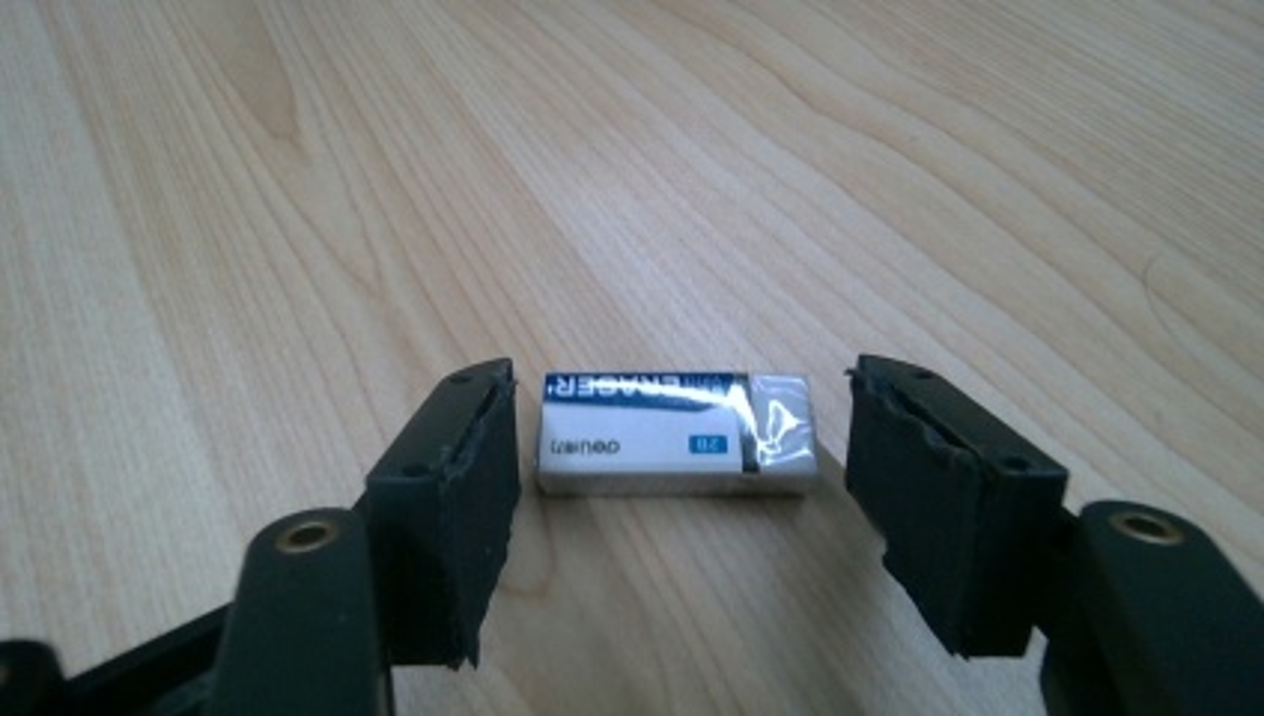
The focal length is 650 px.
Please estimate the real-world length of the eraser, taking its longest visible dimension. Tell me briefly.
Around 1.6 in long.

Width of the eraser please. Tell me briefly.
0.8 in or so.

